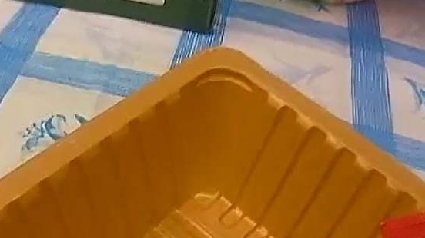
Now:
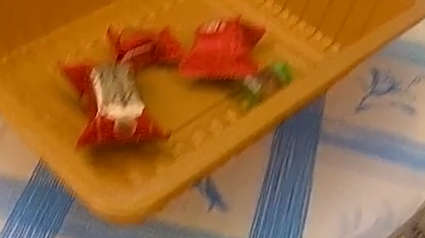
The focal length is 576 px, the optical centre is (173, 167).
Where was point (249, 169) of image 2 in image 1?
out of view
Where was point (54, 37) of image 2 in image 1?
out of view
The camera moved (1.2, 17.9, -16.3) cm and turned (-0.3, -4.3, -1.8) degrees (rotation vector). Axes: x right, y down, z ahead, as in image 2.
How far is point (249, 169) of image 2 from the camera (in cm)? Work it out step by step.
Match in image 1: out of view, so can't triangulate
Depth by eye: about 32.6 cm
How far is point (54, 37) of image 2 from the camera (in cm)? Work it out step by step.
Match in image 1: out of view, so can't triangulate
Depth by eye: about 38.6 cm
